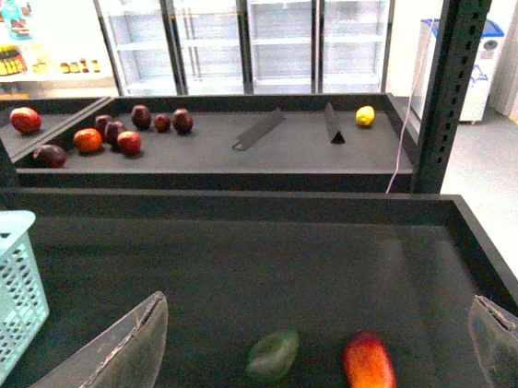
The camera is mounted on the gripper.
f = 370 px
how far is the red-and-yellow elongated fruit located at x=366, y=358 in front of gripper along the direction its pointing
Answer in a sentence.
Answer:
In the gripper's forward direction, the gap from the tips to the red-and-yellow elongated fruit located at x=366, y=358 measures 26.2 cm.
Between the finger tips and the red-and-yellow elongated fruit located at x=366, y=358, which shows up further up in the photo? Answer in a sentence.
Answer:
The finger tips are further up in the photo.
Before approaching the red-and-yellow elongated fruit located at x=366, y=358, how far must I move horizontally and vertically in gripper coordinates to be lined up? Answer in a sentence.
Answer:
The sideways and vertical offset from the gripper's axis to the red-and-yellow elongated fruit located at x=366, y=358 is 9.7 cm right and 33.3 cm down.
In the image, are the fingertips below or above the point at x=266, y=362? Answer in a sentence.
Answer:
The fingertips appear above the point at x=266, y=362 in the image.
